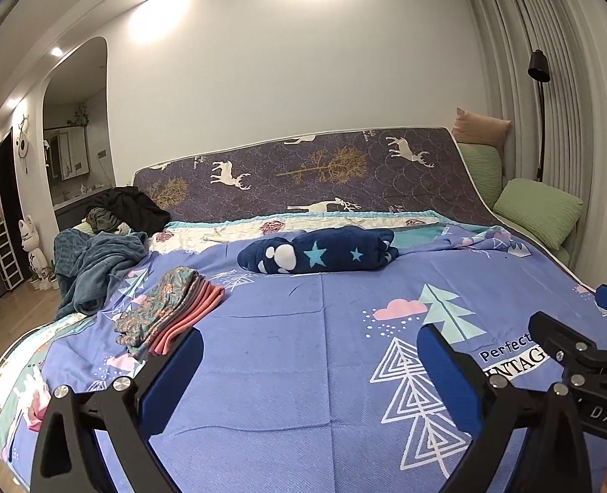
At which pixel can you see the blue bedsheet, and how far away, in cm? (307, 422), 22.8cm
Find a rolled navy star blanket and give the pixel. (319, 254)
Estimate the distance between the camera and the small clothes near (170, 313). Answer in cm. 44.2
